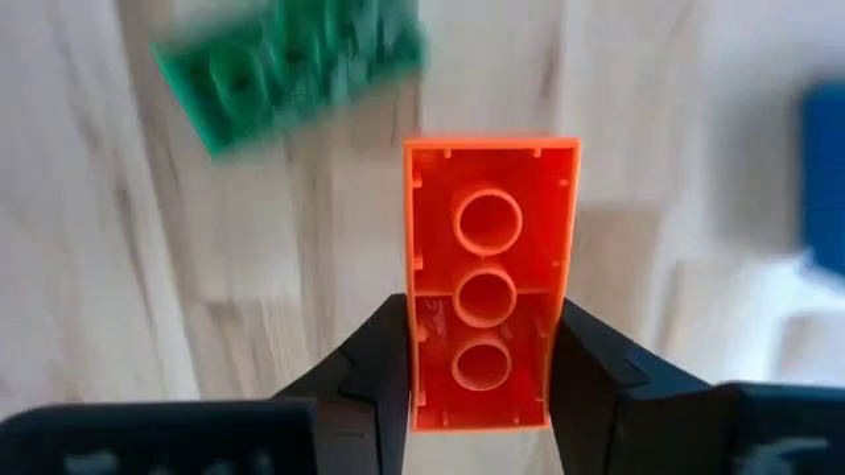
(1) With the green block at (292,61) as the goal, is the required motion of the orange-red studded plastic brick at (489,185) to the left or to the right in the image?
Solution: left
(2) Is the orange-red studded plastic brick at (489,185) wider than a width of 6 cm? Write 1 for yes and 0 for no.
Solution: 0
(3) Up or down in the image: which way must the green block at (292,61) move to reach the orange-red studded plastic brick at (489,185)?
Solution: down
